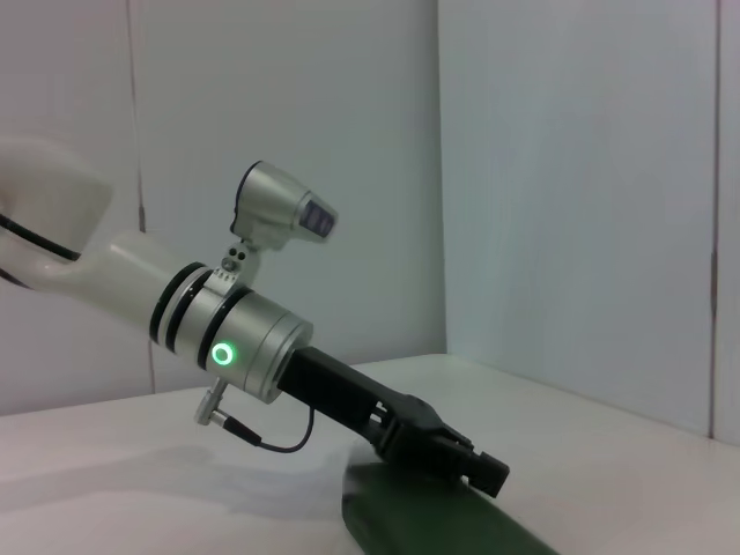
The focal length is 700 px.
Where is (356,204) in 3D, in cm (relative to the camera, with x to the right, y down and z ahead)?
(-2.6, -9.4, 87.3)

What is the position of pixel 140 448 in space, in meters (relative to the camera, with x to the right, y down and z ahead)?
(-0.205, 0.146, 0.610)

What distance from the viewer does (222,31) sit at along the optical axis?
76.8 cm

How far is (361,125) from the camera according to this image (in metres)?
0.862

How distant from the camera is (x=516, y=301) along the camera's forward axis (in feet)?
2.674

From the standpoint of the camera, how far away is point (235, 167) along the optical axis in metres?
0.791

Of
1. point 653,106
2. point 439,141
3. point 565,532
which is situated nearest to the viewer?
point 565,532

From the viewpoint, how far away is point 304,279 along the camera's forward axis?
0.852 m

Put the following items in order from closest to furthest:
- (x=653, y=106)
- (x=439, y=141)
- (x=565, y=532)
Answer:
(x=565, y=532) < (x=653, y=106) < (x=439, y=141)

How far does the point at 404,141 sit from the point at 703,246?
0.412 meters

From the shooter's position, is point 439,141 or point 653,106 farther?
point 439,141

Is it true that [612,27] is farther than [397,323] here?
No

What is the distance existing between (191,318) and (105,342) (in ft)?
1.188

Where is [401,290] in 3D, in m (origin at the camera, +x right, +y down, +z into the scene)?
(0.032, 0.015, 0.920)

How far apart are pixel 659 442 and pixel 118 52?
63.6 cm

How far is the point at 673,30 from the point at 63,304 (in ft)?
2.072

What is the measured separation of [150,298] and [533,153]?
0.485 meters

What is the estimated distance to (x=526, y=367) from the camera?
0.809 meters

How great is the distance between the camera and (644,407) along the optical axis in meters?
0.664

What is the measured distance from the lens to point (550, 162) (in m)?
0.744

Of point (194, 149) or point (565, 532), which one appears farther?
point (194, 149)

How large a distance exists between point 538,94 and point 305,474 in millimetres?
465

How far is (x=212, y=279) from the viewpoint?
438mm
